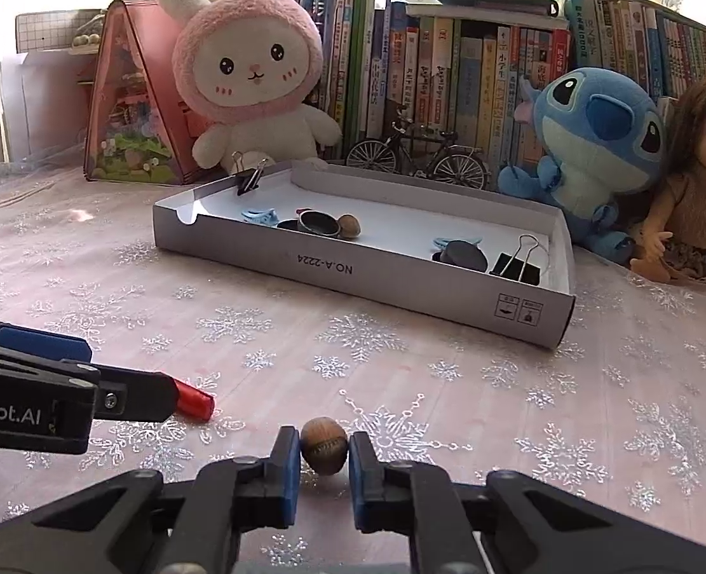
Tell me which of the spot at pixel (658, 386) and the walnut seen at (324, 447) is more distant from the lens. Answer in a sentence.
When the spot at pixel (658, 386) and the walnut seen at (324, 447) are compared by camera distance, the farther is the spot at pixel (658, 386).
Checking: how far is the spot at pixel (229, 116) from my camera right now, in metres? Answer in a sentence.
The spot at pixel (229, 116) sits 0.494 m from the camera.
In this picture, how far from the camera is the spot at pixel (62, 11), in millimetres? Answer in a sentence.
From the viewpoint of this photo, the spot at pixel (62, 11) is 602 mm away.
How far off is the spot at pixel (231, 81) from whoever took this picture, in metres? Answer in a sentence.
The z-distance from the camera to the spot at pixel (231, 81) is 0.454 m.
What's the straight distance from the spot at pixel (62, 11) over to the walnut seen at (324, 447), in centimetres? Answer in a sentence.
The vector from the spot at pixel (62, 11) to the walnut seen at (324, 447) has a length of 86.1 cm.
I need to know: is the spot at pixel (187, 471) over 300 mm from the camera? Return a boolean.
False
